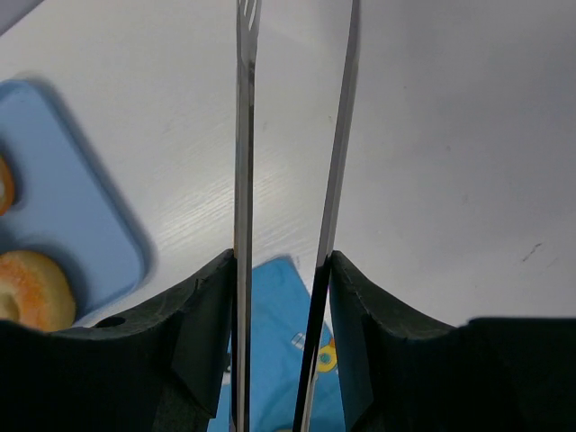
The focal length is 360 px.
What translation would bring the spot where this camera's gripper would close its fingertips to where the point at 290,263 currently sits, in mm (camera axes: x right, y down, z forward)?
(1, 24, 155)

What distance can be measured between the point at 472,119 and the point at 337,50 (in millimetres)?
111

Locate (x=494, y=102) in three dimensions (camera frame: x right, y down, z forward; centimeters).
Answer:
(14.3, -8.0, 25.1)

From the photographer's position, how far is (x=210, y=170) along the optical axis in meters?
0.301

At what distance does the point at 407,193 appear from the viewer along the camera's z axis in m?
0.275

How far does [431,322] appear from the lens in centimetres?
7.5

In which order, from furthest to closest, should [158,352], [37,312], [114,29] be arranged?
[37,312], [114,29], [158,352]

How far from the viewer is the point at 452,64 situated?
252 millimetres

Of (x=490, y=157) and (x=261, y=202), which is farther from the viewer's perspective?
(x=261, y=202)

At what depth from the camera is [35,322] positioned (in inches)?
12.36

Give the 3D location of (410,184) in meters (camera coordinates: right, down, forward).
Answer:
(0.089, -0.023, 0.273)

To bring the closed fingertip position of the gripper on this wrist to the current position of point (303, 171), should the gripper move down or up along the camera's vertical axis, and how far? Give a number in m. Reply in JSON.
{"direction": "up", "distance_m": 0.053}

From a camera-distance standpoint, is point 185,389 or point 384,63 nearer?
point 185,389

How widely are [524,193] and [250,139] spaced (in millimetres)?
214

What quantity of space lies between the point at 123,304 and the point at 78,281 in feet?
0.168

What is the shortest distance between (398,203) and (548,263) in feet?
0.397

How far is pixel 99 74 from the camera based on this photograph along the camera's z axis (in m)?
0.303

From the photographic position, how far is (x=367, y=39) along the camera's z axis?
0.259 meters

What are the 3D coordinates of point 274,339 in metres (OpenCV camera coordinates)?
(-0.019, 0.114, 0.321)

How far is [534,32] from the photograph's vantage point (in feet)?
0.784

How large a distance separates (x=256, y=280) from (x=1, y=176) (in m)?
0.253

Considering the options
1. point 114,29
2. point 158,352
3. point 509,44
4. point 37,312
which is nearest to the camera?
point 158,352

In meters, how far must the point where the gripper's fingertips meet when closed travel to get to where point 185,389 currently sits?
0.075

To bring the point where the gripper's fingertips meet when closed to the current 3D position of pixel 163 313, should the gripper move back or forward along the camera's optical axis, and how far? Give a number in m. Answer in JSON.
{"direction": "back", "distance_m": 0.066}

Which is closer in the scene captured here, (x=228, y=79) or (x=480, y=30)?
(x=480, y=30)

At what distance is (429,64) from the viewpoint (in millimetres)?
254

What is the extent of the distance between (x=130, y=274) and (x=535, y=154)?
0.354m
